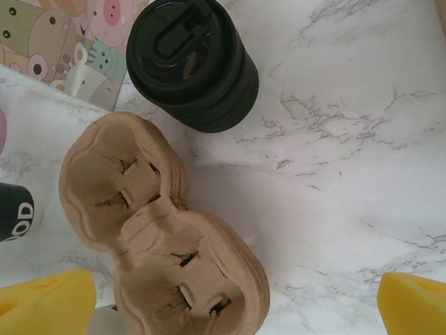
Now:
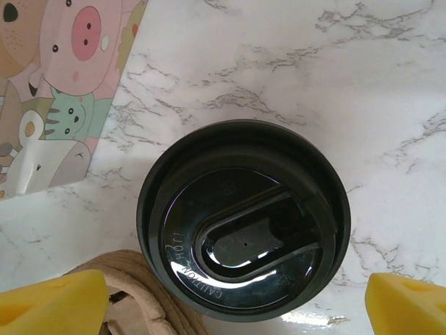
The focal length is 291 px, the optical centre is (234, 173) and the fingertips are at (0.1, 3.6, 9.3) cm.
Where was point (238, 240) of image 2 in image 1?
[169, 37]
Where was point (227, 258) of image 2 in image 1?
[165, 49]
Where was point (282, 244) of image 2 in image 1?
[190, 33]
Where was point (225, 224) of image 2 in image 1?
[162, 31]
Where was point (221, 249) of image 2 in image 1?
[162, 44]
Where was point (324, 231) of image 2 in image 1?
[206, 14]
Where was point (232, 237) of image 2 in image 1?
[166, 37]
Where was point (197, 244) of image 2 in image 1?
[150, 45]
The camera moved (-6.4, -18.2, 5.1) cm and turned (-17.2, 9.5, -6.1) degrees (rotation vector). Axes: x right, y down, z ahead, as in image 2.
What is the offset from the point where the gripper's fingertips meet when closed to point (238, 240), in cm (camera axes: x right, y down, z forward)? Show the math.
In image 1: (169, 37)
Lens distortion: small
Without the rotation = (169, 37) rotated by (17.2, -9.5, 6.1) degrees = (118, -116)
Shift in y = -116 - 240 = -356 px
Pixels from centre = -116 - 173 = -289 px
Depth = (focal length * move down - pixels from centre * move ahead) / shift = (291 * (-18.2) - (-289) * 5.1) / (-356) = (-5296.2 - (-1473.9)) / (-356) = -3822.3 / (-356) = 10.7 cm
Right of the camera = (x - centre x) * depth / focal length = (238 - 234) * 10.7 / 291 = 0.1 cm
Down from the camera = (y - centre y) * depth / focal length = (240 - 173) * 10.7 / 291 = 2.5 cm
Offset = (right, down, depth) - fingertips = (0.1, 2.5, 10.7) - (0.1, 3.6, 9.3) = (0.0, -1.1, 1.4) cm
Between the fingers? no
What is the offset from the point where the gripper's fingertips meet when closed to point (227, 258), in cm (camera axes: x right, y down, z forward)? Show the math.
In image 1: (165, 49)
Lens distortion: small
Without the rotation = (165, 49) rotated by (17.2, -9.5, 6.1) degrees = (113, -99)
Shift in y = -99 - 258 = -357 px
Pixels from centre = -99 - 173 = -272 px
Depth = (focal length * move down - pixels from centre * move ahead) / shift = (291 * (-18.2) - (-272) * 5.1) / (-357) = (-5296.2 - (-1387.2)) / (-357) = -3909 / (-357) = 10.9 cm
Right of the camera = (x - centre x) * depth / focal length = (227 - 234) * 10.9 / 291 = -0.3 cm
Down from the camera = (y - centre y) * depth / focal length = (258 - 173) * 10.9 / 291 = 3.2 cm
Offset = (right, down, depth) - fingertips = (-0.3, 3.2, 10.9) - (0.1, 3.6, 9.3) = (-0.4, -0.4, 1.6) cm
Between the fingers? no
